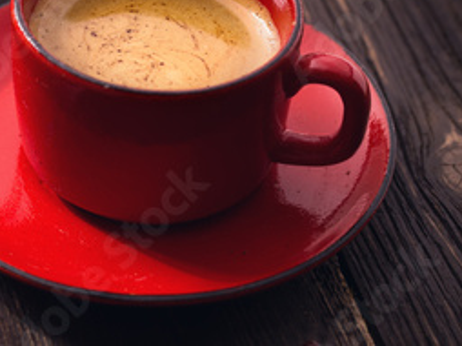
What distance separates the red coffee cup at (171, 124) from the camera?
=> I'd say 40.2 cm.
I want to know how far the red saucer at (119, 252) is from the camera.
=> That's 41.9 cm.
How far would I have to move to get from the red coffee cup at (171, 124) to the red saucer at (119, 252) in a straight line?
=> Looks like 3.8 cm.
